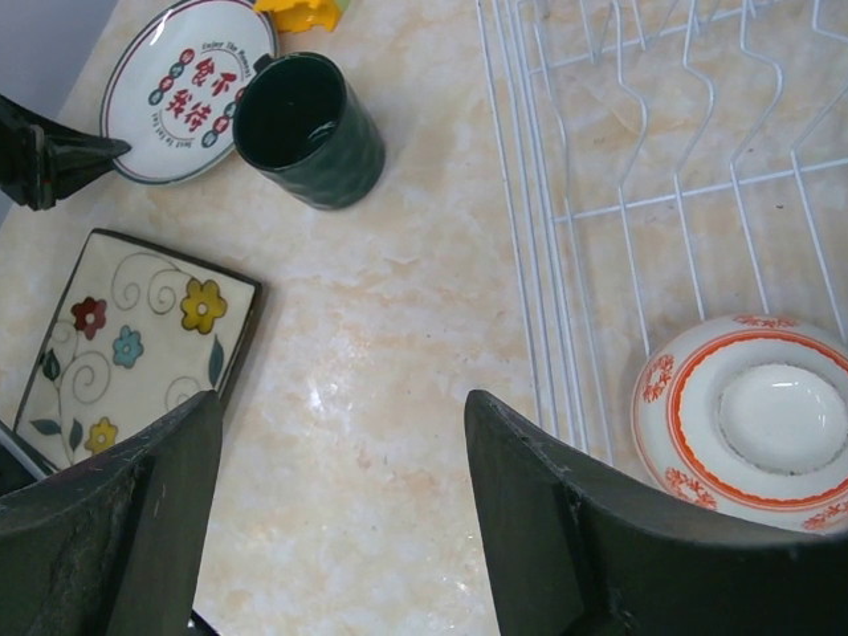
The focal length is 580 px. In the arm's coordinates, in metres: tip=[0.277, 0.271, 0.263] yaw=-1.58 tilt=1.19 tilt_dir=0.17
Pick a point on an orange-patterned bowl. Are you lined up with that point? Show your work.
Orange-patterned bowl: pixel (762, 407)
Spot straight below the gripper: (503, 454)
Gap right in the image ≈ 0.126 m
Gap up in the image ≈ 0.011 m
Image right, in the arm's axes = (cos(yaw), sin(yaw)) = (cos(-1.58), sin(-1.58)) = (-0.009, -1.000)
Image up, in the arm's axes = (-sin(yaw), cos(yaw)) = (1.000, -0.009)
Move = gap right × image right + gap up × image up = 0.126 × (-0.009, -1.000) + 0.011 × (1.000, -0.009) = (0.010, -0.126) m
New position = tip + move = (0.277, 0.271) + (0.010, -0.126) = (0.287, 0.145) m
Distance to move = √(0.010² + (-0.126)²) = 0.126 m
Lined up (within 0.02 m)? 0.126 ≥ 0.02, so no
